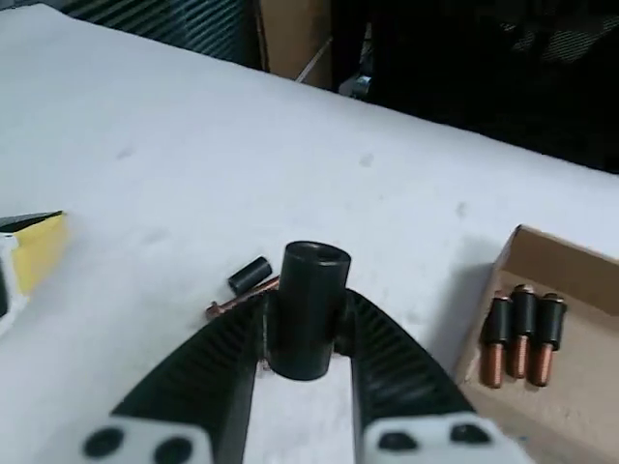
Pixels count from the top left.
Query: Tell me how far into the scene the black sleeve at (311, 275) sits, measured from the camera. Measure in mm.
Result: 123 mm.
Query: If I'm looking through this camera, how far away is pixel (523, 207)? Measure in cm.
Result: 42.3 cm.
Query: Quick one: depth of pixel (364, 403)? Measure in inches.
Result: 3.4 in.
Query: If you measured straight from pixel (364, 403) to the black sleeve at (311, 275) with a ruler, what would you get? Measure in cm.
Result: 4.4 cm.
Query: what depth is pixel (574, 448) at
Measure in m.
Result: 0.240 m.
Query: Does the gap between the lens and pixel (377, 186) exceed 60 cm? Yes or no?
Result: No.
